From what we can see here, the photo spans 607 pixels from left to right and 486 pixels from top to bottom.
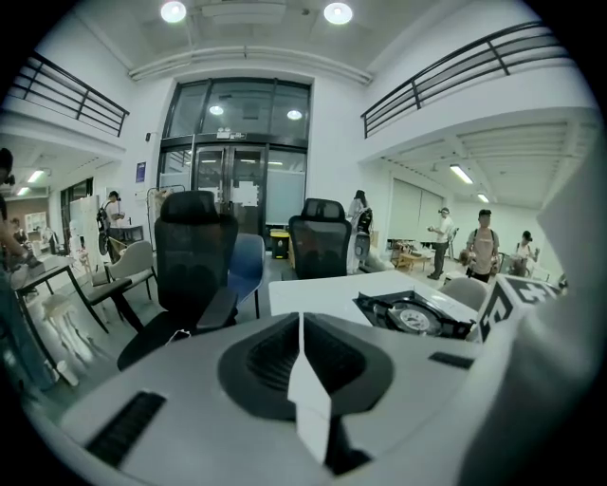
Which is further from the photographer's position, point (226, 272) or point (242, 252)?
point (242, 252)

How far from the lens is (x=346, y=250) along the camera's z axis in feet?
3.756

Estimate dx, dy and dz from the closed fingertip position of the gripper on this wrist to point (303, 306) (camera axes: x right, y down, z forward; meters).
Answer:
(0.000, 0.141, 0.311)

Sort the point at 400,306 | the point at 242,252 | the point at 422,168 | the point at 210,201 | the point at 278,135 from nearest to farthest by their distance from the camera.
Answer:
the point at 400,306 < the point at 210,201 < the point at 242,252 < the point at 278,135 < the point at 422,168

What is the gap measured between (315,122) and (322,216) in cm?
293.3

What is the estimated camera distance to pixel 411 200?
3.770 meters

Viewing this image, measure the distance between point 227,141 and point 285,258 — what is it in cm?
288.5

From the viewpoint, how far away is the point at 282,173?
3015 millimetres

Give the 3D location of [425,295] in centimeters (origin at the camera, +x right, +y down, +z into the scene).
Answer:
(50.9, 21.5, 46.0)

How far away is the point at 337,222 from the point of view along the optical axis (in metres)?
1.125

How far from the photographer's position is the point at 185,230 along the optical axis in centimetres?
64.3

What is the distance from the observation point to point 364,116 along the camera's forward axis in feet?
8.825

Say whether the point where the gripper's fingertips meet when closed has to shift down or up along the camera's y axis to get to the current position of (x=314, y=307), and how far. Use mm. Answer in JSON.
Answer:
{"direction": "down", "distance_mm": 143}

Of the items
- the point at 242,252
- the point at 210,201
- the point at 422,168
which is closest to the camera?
the point at 210,201

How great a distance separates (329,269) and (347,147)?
3.175 meters

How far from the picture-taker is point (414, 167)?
315.4 cm

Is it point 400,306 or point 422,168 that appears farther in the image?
point 422,168

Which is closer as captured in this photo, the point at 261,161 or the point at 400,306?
the point at 400,306

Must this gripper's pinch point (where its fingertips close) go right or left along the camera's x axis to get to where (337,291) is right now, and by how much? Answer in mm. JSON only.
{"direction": "right", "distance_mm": 125}

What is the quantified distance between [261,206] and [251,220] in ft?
1.249

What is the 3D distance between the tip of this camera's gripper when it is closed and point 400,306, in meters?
0.303

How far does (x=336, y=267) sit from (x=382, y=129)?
3.000 metres

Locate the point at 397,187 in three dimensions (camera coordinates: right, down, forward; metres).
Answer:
(2.802, -1.628, 3.548)

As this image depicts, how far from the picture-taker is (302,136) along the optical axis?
9.450ft

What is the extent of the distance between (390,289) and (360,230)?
1.897m

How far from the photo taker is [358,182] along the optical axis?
10.433 ft

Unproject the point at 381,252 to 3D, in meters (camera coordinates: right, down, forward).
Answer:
(2.321, 0.250, 3.817)
